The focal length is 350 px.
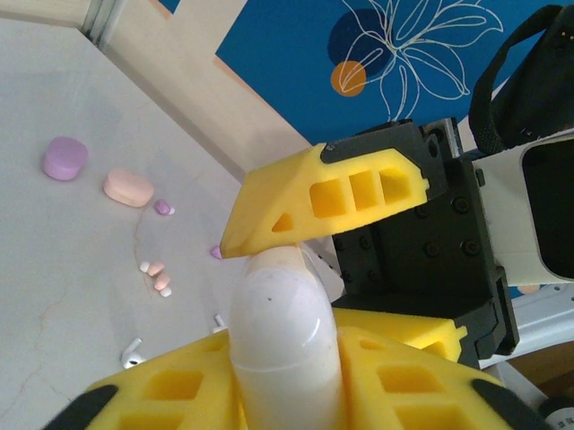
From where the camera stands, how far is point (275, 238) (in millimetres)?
93

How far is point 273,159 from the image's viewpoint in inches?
28.30

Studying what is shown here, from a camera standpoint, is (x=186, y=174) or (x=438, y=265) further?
(x=186, y=174)

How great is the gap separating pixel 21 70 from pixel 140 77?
0.860 ft

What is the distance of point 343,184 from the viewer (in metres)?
0.10

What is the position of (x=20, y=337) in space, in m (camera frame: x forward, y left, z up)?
(0.285, 0.219, -0.102)

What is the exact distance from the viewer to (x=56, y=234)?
366 millimetres

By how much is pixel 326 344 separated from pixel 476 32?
63.5cm

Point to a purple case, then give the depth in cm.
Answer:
(65,159), 40.6 cm

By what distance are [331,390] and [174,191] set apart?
1.663 ft

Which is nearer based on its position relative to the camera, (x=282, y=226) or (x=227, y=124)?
(x=282, y=226)

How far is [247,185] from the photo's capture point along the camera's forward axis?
111mm

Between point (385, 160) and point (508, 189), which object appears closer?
point (385, 160)

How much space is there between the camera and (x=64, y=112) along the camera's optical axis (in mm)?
495

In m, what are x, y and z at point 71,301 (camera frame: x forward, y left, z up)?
(0.329, 0.204, -0.083)

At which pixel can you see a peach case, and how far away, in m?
(128, 188), 0.441 m

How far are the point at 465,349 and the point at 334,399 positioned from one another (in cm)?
7.3

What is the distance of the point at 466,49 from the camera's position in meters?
0.55

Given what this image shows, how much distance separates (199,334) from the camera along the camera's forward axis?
39.4cm
